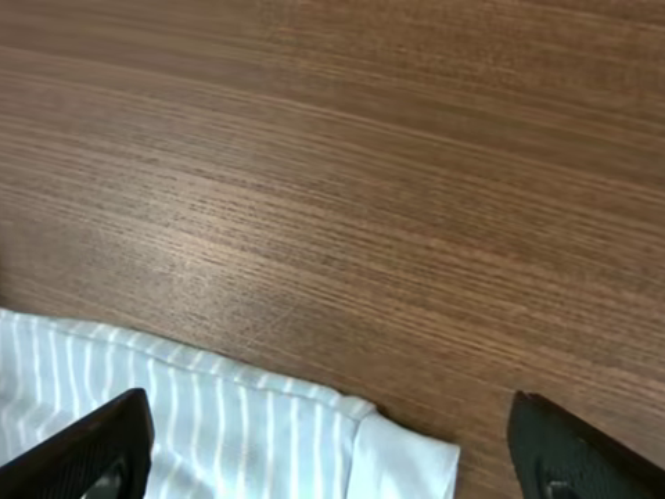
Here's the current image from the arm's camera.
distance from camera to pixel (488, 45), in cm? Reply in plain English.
Approximately 18.1 centimetres.
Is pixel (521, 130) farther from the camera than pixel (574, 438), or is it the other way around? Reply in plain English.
My answer is pixel (521, 130).
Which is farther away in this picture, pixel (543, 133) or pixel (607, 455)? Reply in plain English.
pixel (543, 133)
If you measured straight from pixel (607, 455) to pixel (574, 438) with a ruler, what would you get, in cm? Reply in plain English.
0.6 centimetres or so.
